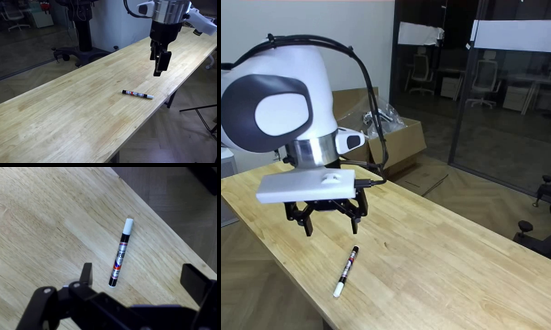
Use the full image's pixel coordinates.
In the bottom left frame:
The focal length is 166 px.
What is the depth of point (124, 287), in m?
0.359
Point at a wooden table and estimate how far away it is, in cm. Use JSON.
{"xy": [35, 241], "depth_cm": 34.6}
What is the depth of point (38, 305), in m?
0.094
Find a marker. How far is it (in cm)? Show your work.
Position in the image: (120, 254)
Opposite edges: (111, 287), (130, 218)
Apparent size = √((130 − 111)² + (287 − 218)²) = 72 px
Physical size ≈ 14.5 cm
Depth = focal length × physical size ÷ apparent size = 166 × 14.5 ÷ 72 = 33.4 cm
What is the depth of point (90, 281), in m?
0.137
